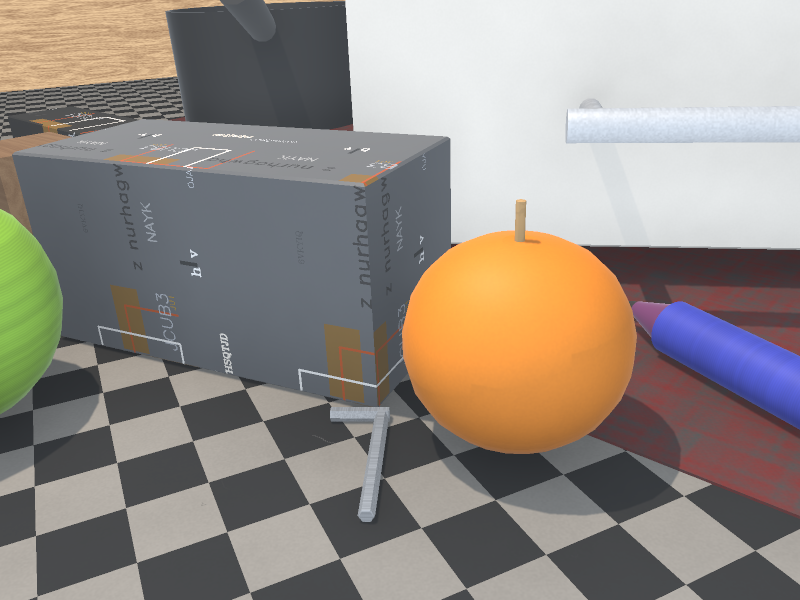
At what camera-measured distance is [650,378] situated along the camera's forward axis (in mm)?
219

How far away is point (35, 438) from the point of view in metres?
0.204

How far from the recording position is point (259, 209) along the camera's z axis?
0.650 feet

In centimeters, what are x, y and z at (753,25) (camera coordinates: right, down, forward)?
(11.8, -9.2, 23.9)

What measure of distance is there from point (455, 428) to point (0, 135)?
24.12 inches

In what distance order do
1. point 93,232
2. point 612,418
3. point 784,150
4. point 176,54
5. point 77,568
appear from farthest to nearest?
1. point 176,54
2. point 784,150
3. point 93,232
4. point 612,418
5. point 77,568

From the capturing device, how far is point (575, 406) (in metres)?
0.162

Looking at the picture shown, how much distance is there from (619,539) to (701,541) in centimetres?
1.8

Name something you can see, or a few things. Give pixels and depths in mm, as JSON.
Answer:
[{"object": "hex key", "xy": [373, 453], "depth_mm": 185}, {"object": "box", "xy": [244, 245], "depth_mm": 205}]

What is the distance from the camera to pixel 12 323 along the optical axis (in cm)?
18.8

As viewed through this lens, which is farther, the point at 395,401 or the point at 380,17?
the point at 380,17

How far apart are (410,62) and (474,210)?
61 millimetres

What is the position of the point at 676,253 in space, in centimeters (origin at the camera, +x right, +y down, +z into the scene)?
(12.1, -2.0, 31.3)

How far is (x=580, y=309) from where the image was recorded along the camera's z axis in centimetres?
16.0

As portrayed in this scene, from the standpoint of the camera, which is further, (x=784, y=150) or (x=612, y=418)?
(x=784, y=150)

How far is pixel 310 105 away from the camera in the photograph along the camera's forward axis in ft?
1.899

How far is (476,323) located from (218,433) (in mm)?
87

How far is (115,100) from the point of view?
31.44 inches
